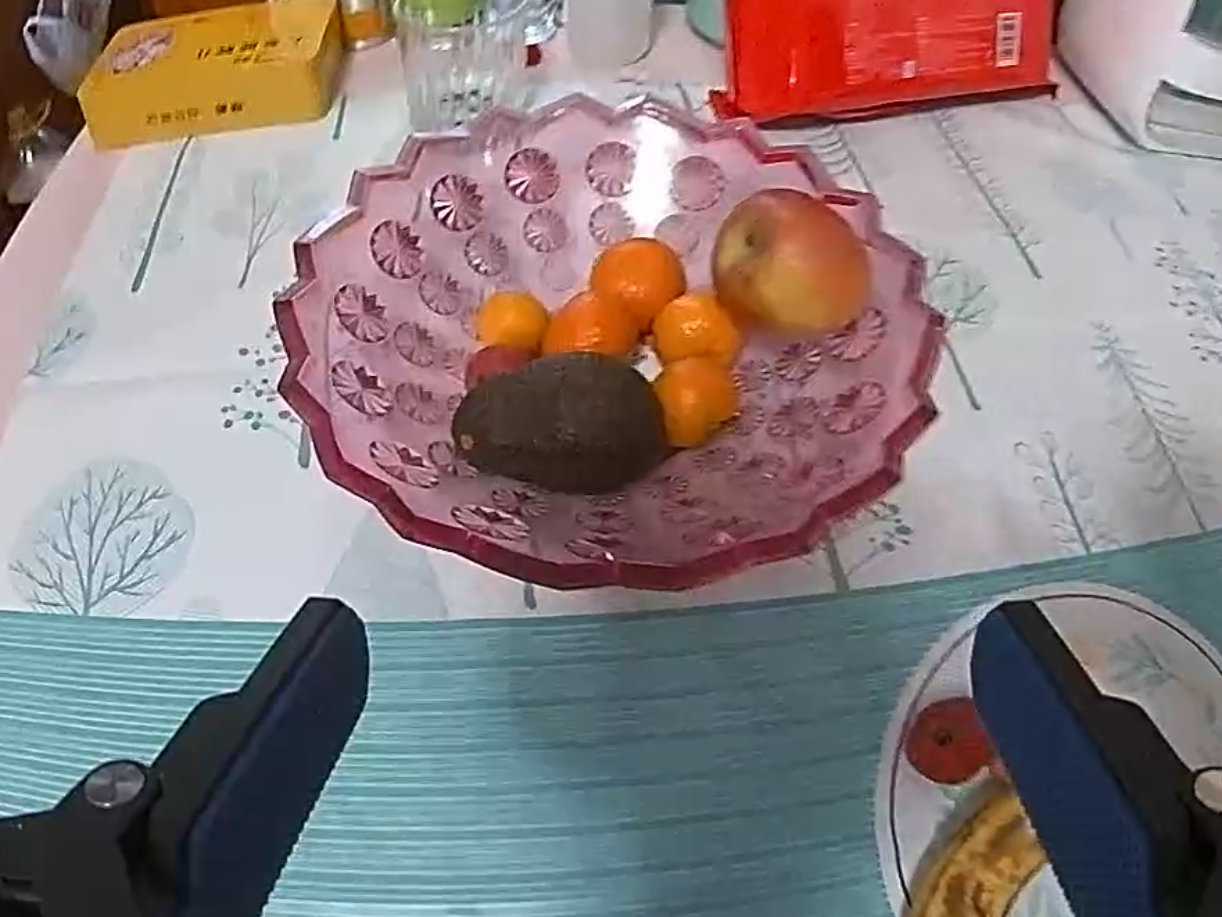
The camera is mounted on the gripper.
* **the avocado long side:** 83 millimeters
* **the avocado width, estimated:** 53 millimeters
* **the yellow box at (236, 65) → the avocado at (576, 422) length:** 367 millimeters
